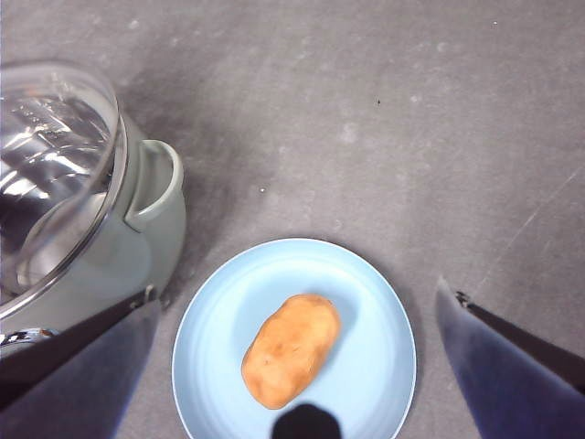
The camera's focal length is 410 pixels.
What are the camera-frame x, y, z coordinates of the potato, in centimetres? The axes are x right, y down, z forward. Answer: (-1.0, 10.3, 30.6)
Where would the lid be in the camera's coordinate system (x right, y down, z forward)? Give x, y, z in centimetres. Answer: (-21.4, -9.2, 36.9)
